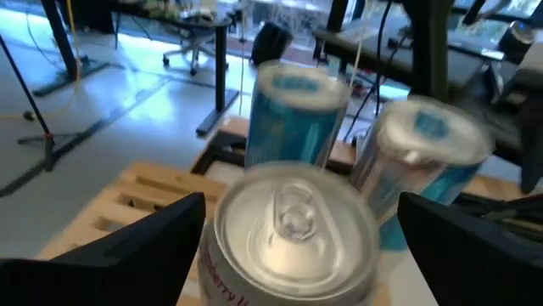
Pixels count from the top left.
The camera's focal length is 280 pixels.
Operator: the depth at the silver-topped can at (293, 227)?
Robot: 8.8 centimeters
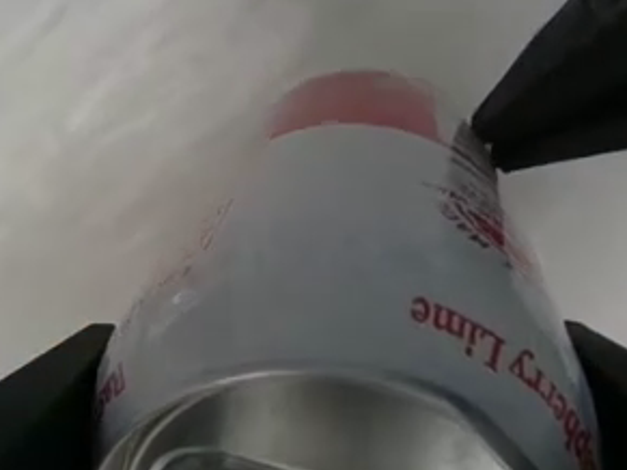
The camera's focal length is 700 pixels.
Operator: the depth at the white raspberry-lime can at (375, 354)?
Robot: 8.0 centimeters
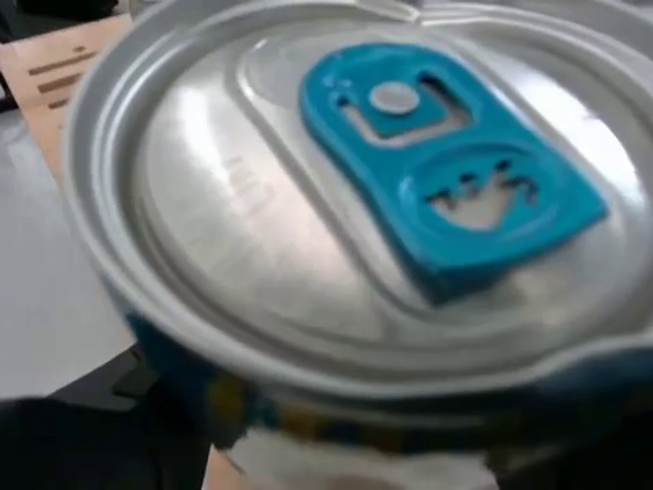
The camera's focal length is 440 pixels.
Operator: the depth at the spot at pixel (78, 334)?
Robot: 36.1 centimeters
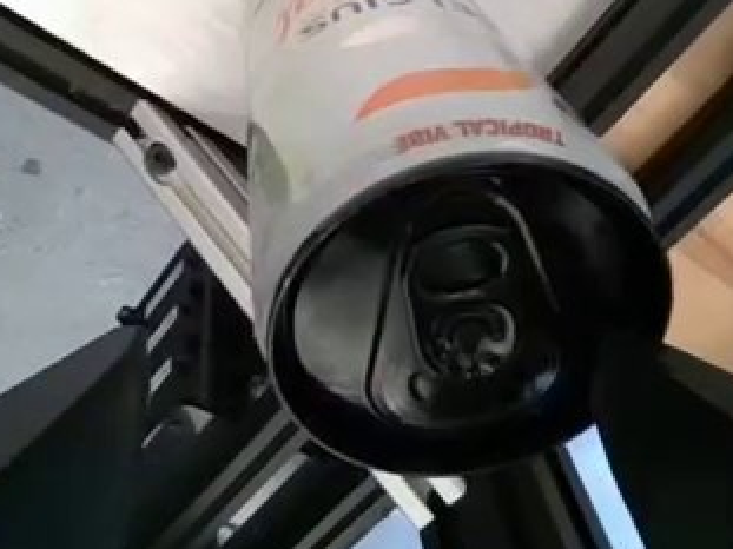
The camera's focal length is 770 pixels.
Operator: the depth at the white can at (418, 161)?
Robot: 9.8 centimeters
